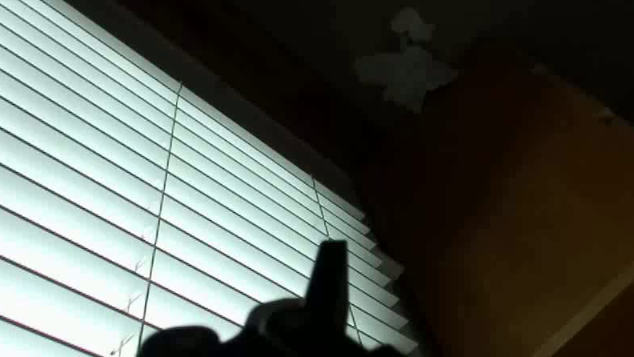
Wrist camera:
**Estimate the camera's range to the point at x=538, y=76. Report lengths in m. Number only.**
1.23

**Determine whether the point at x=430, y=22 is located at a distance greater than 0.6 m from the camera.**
yes

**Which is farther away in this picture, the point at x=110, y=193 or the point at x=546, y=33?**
point at x=546, y=33

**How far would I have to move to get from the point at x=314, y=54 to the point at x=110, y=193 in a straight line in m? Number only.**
1.00

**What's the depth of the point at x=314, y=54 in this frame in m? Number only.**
1.45

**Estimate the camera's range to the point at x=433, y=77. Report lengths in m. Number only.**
1.48

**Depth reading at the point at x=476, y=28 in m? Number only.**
1.46

